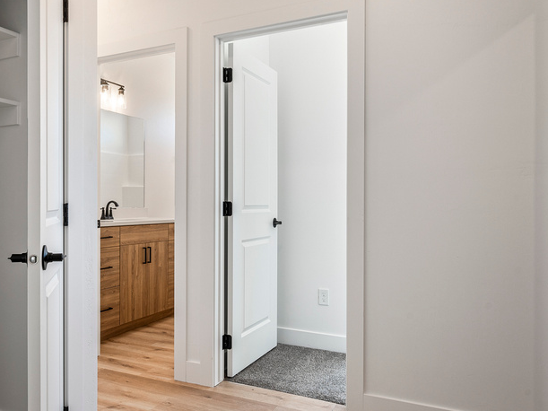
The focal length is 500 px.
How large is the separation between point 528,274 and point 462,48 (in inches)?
40.7

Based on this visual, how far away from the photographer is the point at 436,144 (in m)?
2.43

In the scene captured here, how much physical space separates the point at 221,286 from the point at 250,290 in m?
0.33

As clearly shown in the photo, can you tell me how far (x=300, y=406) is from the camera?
2657 millimetres

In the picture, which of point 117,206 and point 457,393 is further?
point 117,206

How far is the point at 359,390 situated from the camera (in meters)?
2.56

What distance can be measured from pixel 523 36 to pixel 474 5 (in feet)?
0.81

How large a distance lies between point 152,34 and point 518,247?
230cm

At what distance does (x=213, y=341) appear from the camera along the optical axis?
9.47 feet

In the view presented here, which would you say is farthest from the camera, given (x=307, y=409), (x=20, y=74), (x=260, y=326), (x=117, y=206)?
(x=117, y=206)

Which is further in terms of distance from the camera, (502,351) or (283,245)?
(283,245)

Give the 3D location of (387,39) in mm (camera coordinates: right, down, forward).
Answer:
(538, -810, 2513)

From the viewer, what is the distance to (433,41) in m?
2.44

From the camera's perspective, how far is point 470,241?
239 cm

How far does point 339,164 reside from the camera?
3.81 metres

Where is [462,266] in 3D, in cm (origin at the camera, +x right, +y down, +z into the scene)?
(84, 27, 240)

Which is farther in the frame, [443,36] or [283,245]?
[283,245]

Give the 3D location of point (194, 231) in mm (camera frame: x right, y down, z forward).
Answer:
(-478, 151, 2919)

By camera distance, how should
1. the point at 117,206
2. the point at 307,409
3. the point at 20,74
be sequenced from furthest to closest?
the point at 117,206 → the point at 307,409 → the point at 20,74

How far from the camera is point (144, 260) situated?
13.6 ft

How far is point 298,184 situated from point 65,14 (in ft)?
7.73

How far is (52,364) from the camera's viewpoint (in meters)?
1.62

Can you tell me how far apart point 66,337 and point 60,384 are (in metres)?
0.17
